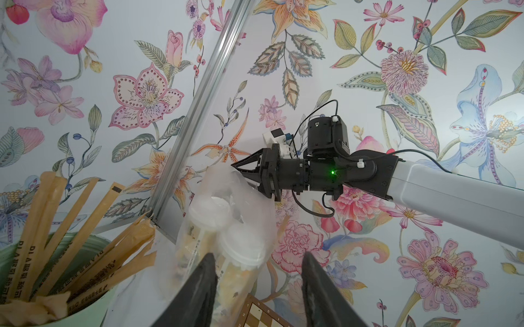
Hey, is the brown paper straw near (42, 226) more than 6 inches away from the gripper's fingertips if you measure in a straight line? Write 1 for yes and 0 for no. 1
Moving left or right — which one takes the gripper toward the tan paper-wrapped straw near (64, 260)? left
